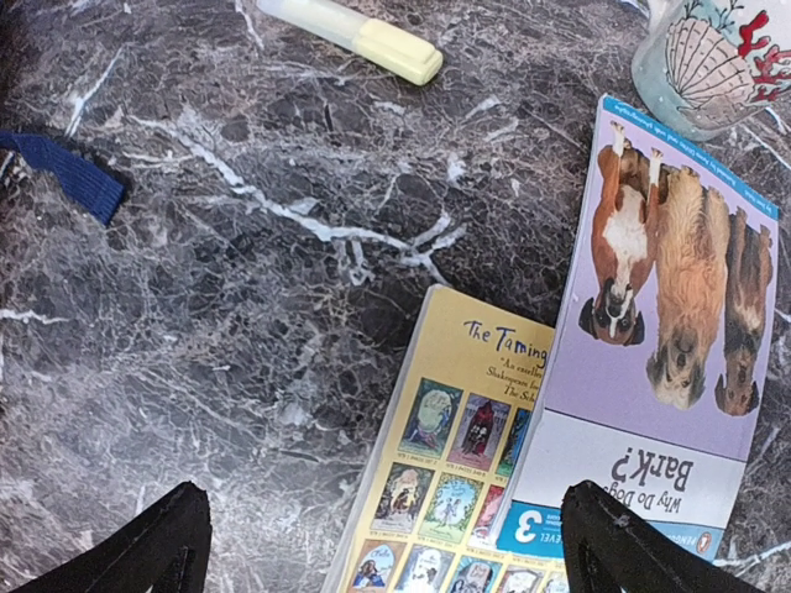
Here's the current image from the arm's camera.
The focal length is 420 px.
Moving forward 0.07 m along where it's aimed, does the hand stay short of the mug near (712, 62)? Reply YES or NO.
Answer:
YES
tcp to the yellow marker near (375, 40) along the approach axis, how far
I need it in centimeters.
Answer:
In the gripper's forward direction, the gap from the tips to the yellow marker near (375, 40) measures 16.7 cm.
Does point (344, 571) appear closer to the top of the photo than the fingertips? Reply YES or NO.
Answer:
NO.
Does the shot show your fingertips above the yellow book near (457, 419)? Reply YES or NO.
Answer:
NO.
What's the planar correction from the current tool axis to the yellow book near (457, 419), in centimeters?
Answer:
In the gripper's own frame, pointing the fingers straight at the yellow book near (457, 419) calls for a shift of 3.0 cm right and 3.3 cm down.
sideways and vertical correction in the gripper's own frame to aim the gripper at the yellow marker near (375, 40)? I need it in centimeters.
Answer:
To center the yellow marker near (375, 40) on the tool axis, the gripper moves 0.6 cm left and 12.4 cm up.
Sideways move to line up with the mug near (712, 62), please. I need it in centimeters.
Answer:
The side offset from the fingertips to the mug near (712, 62) works out to 15.9 cm right.
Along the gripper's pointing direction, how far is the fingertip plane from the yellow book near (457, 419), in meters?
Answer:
The gripper's remaining advance to be level with the yellow book near (457, 419) is 0.071 m.
